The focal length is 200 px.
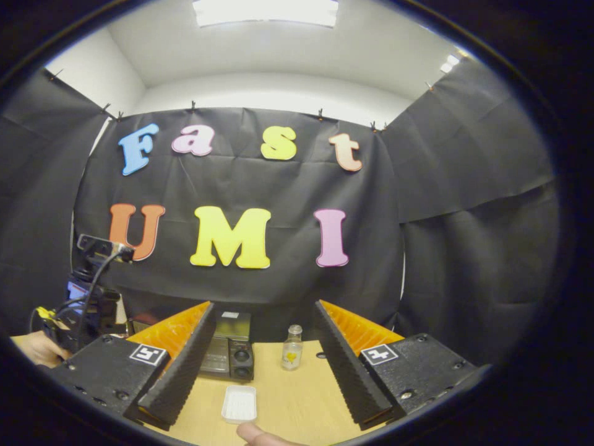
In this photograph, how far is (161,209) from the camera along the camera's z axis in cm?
77.0

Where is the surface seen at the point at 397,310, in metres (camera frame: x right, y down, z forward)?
(0.583, 0.532, 0.907)

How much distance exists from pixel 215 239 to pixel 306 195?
0.49m

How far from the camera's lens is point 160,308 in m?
0.65

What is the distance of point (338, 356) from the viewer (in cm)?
8.4

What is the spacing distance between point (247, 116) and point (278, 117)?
18.8 cm

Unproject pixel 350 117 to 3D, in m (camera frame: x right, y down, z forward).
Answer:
(0.436, -0.882, 1.262)

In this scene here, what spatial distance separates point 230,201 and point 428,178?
1006 mm

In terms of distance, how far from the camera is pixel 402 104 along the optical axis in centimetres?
180.9

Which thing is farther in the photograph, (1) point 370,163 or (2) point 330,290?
(1) point 370,163

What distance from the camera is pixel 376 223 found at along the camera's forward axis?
101.6 centimetres

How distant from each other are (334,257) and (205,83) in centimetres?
206.4

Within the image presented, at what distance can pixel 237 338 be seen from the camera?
38.2 centimetres

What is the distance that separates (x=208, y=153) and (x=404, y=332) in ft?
4.92

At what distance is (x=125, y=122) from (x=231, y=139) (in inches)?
32.03

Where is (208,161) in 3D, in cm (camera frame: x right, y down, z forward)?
(-44.2, -36.3, 90.8)

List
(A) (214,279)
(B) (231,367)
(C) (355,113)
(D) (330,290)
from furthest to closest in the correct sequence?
(C) (355,113) > (D) (330,290) > (A) (214,279) > (B) (231,367)

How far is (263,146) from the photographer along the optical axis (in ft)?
3.30

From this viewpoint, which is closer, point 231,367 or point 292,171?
point 231,367

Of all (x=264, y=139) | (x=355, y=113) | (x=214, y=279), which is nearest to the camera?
(x=214, y=279)

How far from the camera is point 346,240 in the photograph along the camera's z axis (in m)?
0.95

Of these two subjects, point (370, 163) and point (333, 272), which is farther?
point (370, 163)

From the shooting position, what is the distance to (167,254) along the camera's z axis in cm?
73.4
